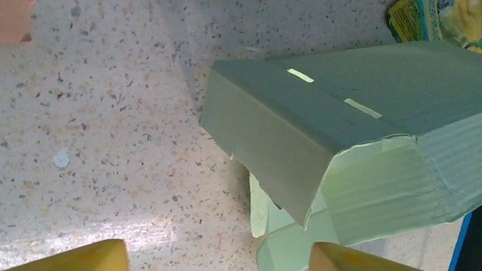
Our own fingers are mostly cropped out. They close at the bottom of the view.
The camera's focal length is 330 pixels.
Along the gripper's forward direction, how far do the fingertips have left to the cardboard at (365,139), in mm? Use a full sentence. Measured along the approach axis, the fingertips are short of the cardboard at (365,139) by 41 millimetres.
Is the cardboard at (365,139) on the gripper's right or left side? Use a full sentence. Measured against the claw, the cardboard at (365,139) lies right.
